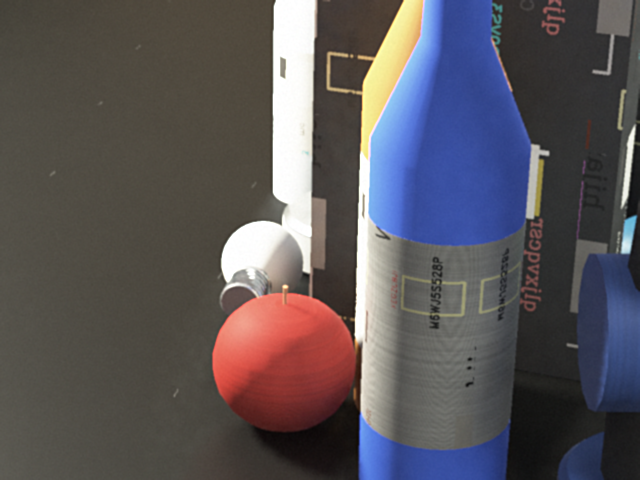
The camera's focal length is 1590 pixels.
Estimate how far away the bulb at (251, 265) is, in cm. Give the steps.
Real size ≈ 5.0 cm
Edge pixels: (225, 275), (300, 247)
Apparent size = √((300 - 225)² + (275 - 247)²) = 80 px
Distance = focal length · real size / apparent size = 1590 · 5.0 / 80 = 99.4 cm
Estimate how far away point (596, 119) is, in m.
0.853
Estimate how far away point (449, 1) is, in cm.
70.7
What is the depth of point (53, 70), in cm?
139.7
